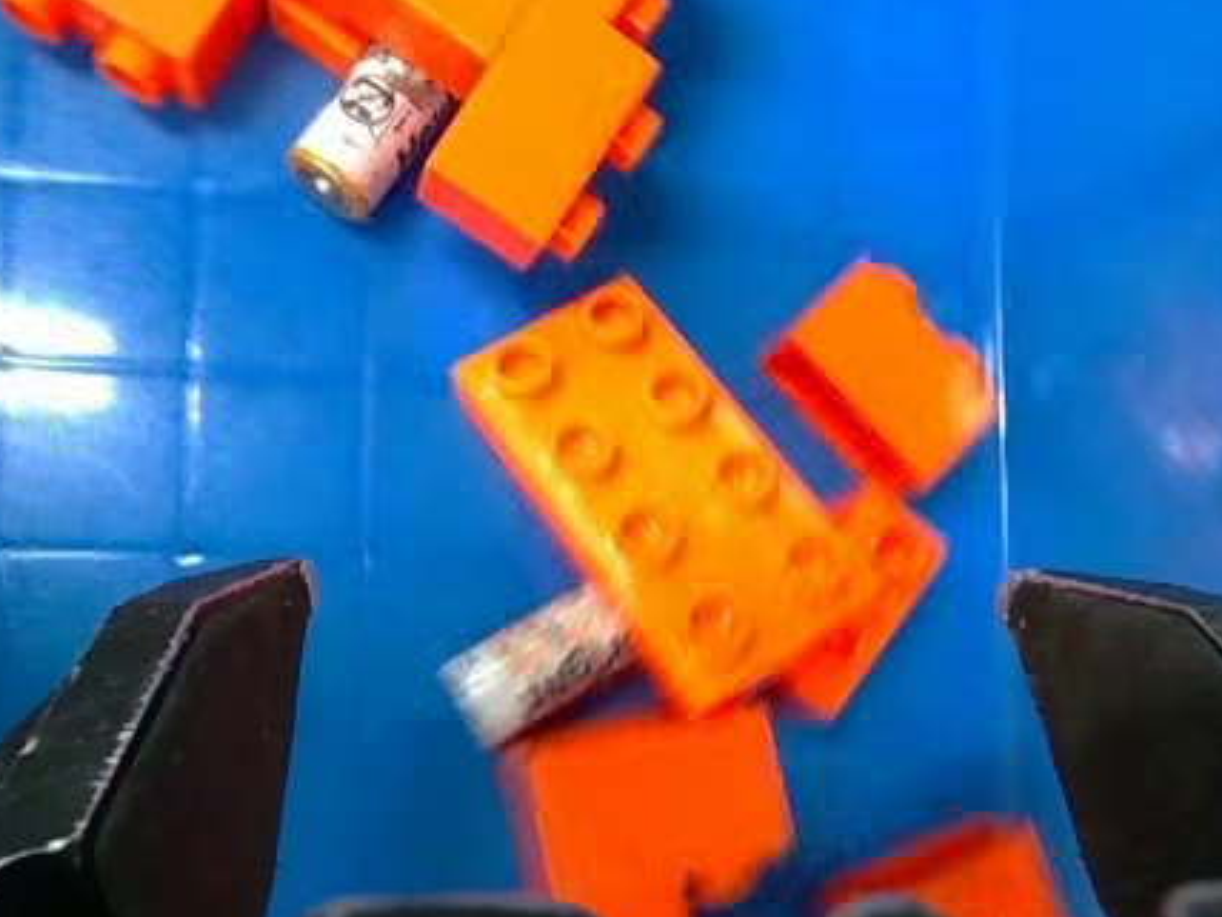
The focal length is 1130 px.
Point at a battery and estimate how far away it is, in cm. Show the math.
Location: (384, 112)
Endpoints: (317, 201), (417, 69)
Apparent size = √((417 - 317)² + (201 - 69)²) = 166 px
Actual size ≈ 2.1 cm
Distance = focal length · actual size / apparent size = 1130 · 2.1 / 166 = 14.3 cm
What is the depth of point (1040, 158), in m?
0.17
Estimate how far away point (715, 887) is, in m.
0.13
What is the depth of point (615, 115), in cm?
13.6
